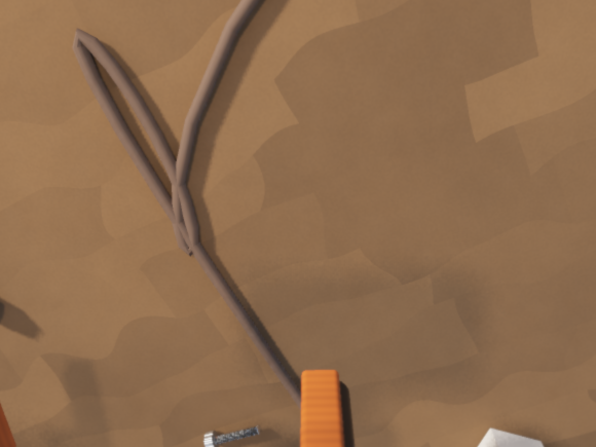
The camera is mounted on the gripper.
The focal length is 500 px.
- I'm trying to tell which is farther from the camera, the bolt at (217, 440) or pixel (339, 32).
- the bolt at (217, 440)
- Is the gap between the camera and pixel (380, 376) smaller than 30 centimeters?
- yep
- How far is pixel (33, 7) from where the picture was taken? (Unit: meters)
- 0.127 meters
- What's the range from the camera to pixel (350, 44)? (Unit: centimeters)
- 13.0 centimeters
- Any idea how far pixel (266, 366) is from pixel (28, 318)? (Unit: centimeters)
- 8.1 centimeters
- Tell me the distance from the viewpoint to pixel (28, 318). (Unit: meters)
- 0.166 meters
